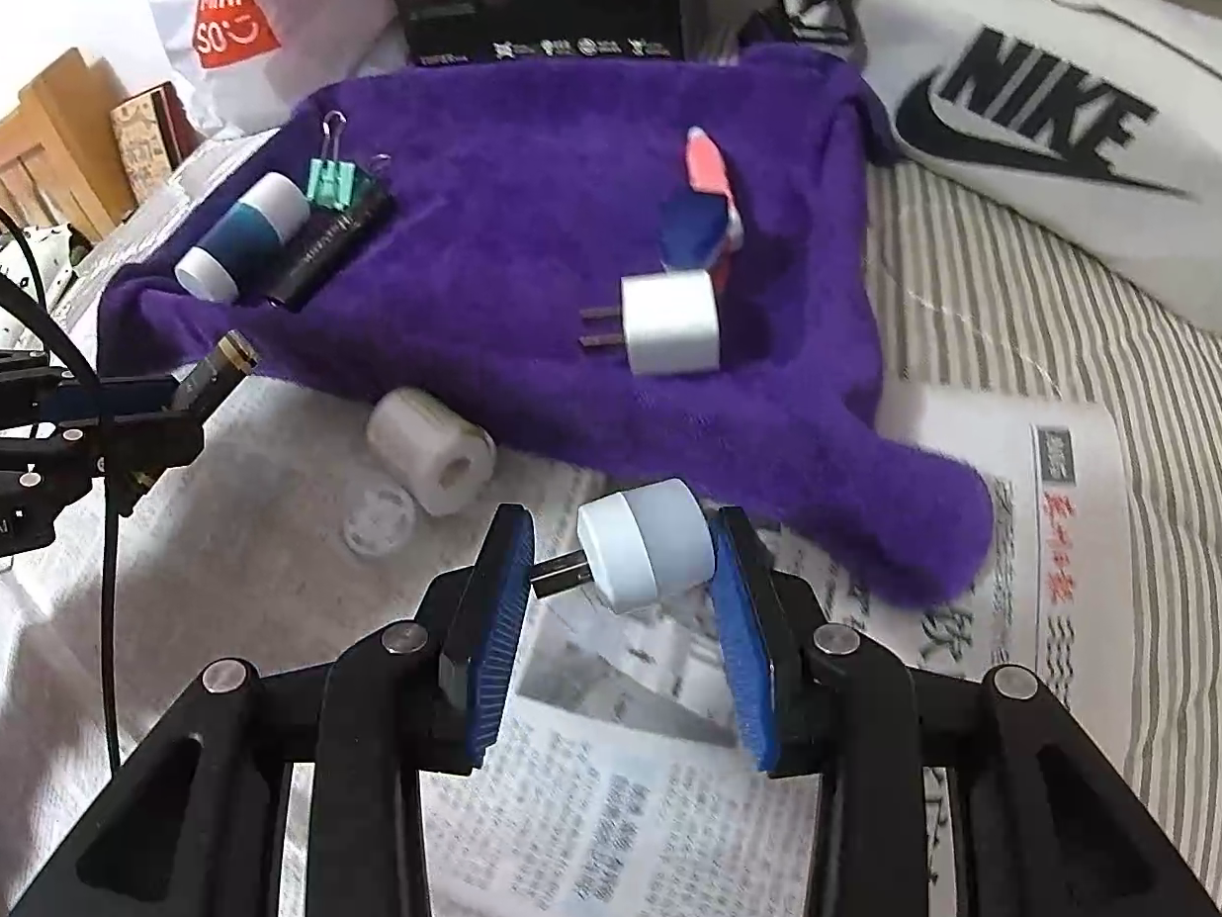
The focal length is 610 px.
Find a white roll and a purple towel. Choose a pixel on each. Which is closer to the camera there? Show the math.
White roll: pixel (440, 456), depth ≈ 16.8 cm
Purple towel: pixel (534, 175), depth ≈ 29.0 cm
Depths: 16.8 < 29.0
Closer: white roll
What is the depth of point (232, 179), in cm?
29.4
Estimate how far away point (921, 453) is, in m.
0.138
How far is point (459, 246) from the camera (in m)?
0.262
